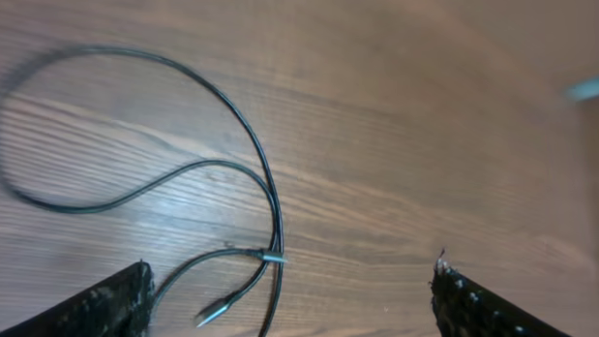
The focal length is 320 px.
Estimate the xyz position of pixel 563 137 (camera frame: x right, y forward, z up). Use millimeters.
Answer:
(609, 720, 73)

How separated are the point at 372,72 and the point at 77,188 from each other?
1.215 feet

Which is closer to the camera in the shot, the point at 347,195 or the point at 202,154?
the point at 202,154

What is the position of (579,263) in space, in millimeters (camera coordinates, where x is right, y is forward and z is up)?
(575, 641, -196)

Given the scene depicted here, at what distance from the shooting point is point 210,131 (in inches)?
12.18

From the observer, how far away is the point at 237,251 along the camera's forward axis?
0.30m

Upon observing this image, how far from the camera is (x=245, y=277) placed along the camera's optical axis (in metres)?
0.30

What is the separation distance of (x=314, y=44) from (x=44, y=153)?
1.002ft

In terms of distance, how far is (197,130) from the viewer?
30.4cm

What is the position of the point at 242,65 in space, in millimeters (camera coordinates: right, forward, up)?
(-62, 341, 112)

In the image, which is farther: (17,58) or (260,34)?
(260,34)

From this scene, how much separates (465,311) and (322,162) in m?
0.29

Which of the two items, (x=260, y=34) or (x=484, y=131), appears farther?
(x=484, y=131)

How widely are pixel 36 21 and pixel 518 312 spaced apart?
1.165 feet

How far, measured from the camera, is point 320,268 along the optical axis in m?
0.34

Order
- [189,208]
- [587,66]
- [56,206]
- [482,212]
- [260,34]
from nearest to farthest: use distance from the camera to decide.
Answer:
[56,206]
[189,208]
[260,34]
[482,212]
[587,66]

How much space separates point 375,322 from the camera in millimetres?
365

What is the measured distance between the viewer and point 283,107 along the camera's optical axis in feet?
1.17

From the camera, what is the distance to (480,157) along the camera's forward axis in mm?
535

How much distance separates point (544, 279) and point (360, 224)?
0.43 meters

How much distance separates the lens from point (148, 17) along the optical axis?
0.985 ft

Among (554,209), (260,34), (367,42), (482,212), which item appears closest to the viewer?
(260,34)

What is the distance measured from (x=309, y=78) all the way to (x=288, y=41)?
0.05m
